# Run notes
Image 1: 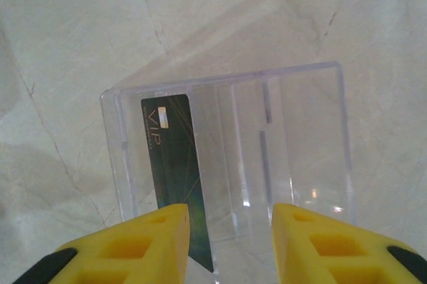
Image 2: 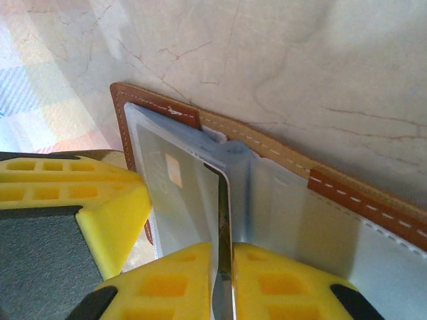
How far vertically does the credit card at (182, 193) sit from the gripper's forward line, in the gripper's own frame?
14 millimeters up
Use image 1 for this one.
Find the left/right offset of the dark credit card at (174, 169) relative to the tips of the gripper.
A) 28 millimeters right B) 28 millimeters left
B
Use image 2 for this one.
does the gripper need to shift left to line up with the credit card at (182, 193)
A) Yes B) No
A
